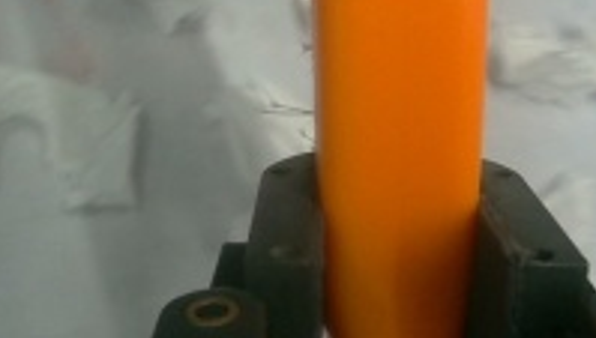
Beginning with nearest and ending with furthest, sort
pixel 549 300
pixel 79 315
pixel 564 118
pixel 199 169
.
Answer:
pixel 549 300
pixel 79 315
pixel 199 169
pixel 564 118

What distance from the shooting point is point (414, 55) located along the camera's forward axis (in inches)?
3.15

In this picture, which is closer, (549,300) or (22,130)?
(549,300)

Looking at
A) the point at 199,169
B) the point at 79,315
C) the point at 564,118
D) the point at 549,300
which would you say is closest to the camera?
the point at 549,300

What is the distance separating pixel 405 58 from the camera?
8.0 centimetres

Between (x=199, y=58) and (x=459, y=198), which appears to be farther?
(x=199, y=58)

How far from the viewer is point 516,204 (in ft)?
0.287

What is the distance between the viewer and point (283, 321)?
76mm

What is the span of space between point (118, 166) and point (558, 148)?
153 millimetres

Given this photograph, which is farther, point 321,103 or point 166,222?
point 166,222

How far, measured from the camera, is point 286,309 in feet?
0.250

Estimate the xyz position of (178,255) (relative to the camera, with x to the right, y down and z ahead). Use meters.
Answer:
(-0.036, 0.026, 0.198)

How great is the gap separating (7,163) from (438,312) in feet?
0.511

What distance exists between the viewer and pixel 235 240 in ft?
0.659

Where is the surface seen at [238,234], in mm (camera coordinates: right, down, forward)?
(-18, 20, 201)

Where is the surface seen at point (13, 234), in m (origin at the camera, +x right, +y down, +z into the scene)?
(-0.082, 0.019, 0.193)

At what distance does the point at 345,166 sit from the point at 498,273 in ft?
0.077

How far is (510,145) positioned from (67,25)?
0.158 metres

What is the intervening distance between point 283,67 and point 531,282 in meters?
0.164

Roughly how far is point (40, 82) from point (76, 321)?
0.252ft

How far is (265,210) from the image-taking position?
0.089 meters

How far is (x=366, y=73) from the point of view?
3.19 inches

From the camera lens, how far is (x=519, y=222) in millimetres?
82
